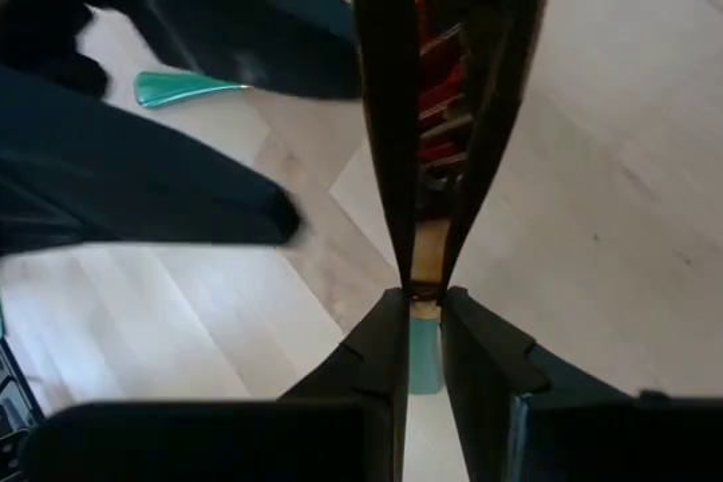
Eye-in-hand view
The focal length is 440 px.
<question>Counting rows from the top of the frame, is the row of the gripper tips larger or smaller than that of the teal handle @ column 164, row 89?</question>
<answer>The row number is larger for the gripper tips.</answer>
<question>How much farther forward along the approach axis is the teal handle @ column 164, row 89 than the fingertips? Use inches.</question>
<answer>7.1 in forward.</answer>
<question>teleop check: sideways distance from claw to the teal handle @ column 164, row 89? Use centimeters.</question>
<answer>Looks like 14.2 cm left.</answer>
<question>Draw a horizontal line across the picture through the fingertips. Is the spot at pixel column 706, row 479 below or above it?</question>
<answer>The spot at pixel column 706, row 479 appears below the fingertips in the picture.</answer>
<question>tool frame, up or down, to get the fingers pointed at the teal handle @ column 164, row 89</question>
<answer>You'd move up.</answer>
